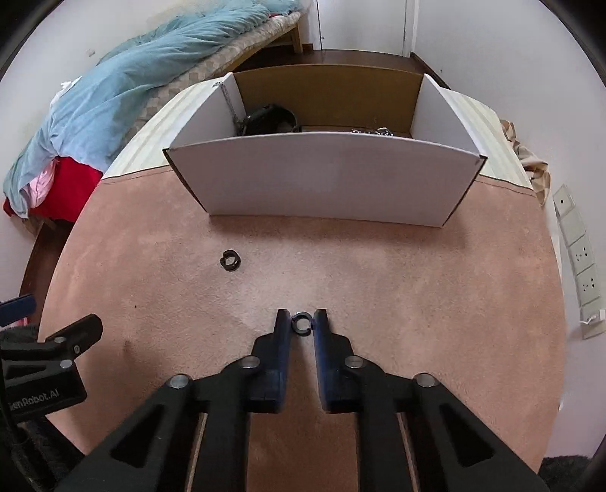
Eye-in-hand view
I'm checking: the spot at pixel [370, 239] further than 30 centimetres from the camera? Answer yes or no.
no
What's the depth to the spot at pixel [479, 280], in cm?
12.7
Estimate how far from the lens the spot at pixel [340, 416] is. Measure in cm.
10.4
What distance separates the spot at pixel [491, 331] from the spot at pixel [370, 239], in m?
0.108
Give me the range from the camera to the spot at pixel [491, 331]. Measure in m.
0.111
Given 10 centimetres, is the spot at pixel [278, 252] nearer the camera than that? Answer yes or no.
no
